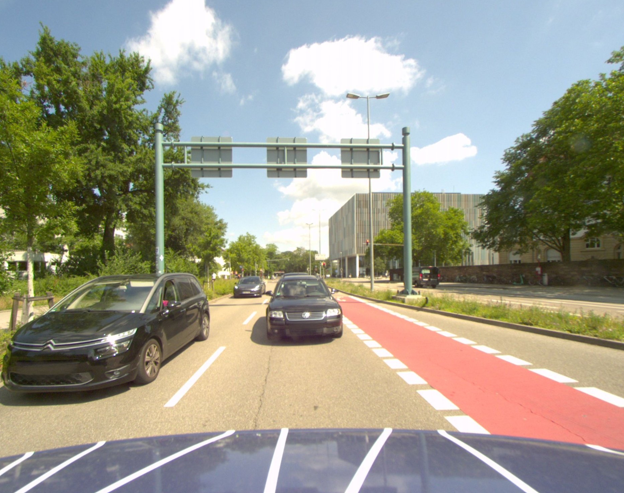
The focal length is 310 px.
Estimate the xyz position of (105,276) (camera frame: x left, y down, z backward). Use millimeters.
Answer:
(13567, 1952, -18661)

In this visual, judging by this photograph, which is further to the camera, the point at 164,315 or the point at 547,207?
the point at 547,207

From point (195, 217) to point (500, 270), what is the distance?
3552 centimetres

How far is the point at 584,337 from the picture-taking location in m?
6.41

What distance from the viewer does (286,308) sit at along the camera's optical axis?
246 inches

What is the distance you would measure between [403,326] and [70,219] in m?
8.87

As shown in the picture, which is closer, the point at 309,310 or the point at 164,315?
the point at 164,315

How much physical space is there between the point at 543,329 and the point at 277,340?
20.3 feet

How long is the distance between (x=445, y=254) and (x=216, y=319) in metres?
53.5

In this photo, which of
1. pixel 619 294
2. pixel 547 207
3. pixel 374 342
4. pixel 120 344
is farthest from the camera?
pixel 547 207

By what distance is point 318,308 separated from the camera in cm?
620

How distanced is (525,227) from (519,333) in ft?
86.0

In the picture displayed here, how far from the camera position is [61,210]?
6.45 m

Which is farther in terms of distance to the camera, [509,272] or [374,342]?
[509,272]

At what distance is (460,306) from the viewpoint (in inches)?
419

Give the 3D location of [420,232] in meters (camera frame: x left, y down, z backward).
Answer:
(-17.04, -2.06, -51.66)

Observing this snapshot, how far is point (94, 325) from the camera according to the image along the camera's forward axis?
398 centimetres

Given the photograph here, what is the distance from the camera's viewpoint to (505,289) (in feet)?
97.1

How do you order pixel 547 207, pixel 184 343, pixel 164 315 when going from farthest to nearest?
pixel 547 207 > pixel 184 343 > pixel 164 315

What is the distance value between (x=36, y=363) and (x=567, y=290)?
30.8 meters

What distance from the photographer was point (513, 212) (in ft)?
98.1

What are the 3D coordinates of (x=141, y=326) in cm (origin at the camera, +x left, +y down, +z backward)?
(249, 116, -413)

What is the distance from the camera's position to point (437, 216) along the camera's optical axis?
1960 inches
